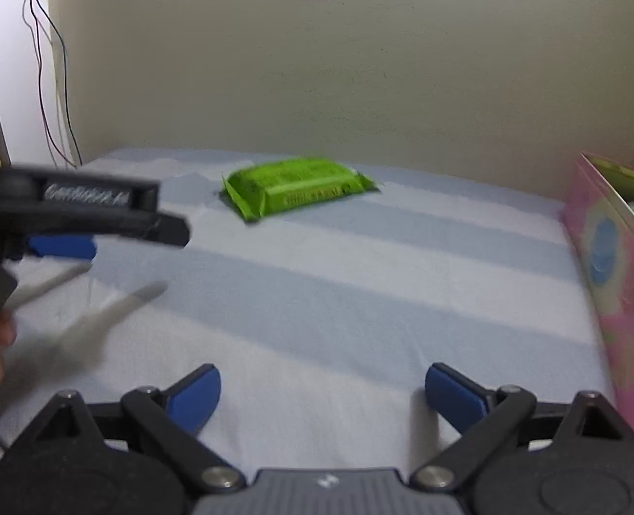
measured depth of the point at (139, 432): 70 millimeters
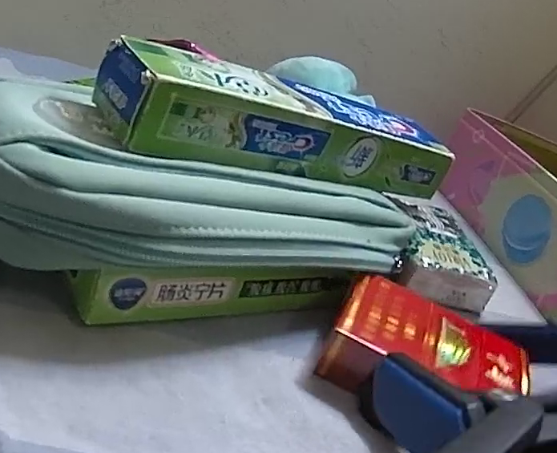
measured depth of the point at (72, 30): 422 millimeters
